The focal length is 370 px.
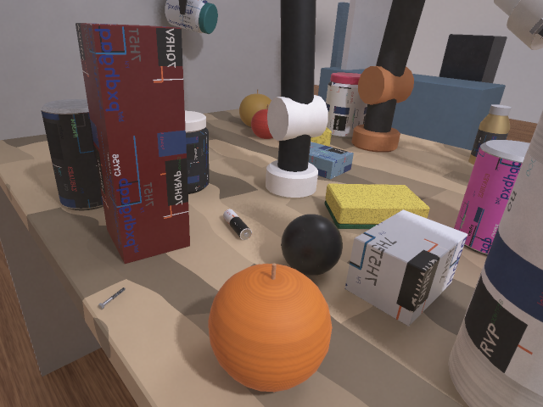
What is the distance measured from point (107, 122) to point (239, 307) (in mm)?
184

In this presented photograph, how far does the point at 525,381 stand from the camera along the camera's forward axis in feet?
0.667

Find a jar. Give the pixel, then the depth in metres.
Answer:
(193, 15), 0.741 metres

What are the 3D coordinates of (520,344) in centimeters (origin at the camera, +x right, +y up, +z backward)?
(13.2, -7.5, -20.1)

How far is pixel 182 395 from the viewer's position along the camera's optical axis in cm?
22.6

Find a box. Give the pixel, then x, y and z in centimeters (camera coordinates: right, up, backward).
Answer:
(404,264), at (10.0, -4.6, -28.3)

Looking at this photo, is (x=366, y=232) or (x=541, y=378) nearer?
(x=541, y=378)

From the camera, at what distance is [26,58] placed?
25.39 inches

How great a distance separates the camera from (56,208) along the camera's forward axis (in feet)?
1.428

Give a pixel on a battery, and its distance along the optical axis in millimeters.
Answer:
(237, 225), 400 millimeters

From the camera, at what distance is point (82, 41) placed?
0.971 ft

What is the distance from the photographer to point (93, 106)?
313 millimetres

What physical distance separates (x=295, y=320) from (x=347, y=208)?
0.237m

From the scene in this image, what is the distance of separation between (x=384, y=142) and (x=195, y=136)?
40.0cm

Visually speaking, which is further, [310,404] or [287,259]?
[287,259]

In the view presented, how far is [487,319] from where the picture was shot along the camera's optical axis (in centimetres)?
21.9

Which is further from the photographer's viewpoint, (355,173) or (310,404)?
(355,173)

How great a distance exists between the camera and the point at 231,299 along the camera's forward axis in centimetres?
21.4

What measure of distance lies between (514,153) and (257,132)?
0.469 metres

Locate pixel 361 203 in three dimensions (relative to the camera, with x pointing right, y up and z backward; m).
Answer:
(0.103, -0.001, -0.429)
